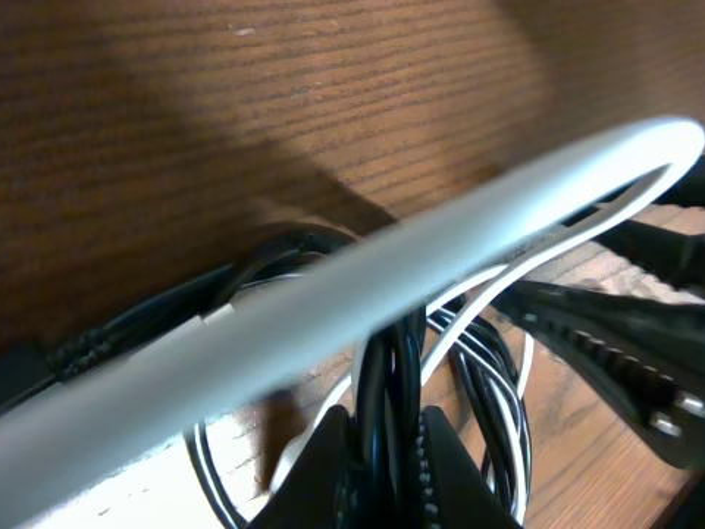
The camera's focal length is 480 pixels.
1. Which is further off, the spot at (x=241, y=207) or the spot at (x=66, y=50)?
The spot at (x=241, y=207).
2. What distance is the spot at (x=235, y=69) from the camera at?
0.109 metres.
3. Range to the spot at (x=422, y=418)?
0.084 metres.
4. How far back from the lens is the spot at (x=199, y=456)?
0.117 metres.
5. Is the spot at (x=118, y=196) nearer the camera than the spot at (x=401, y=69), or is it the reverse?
The spot at (x=118, y=196).
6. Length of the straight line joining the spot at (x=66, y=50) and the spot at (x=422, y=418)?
0.094 metres.
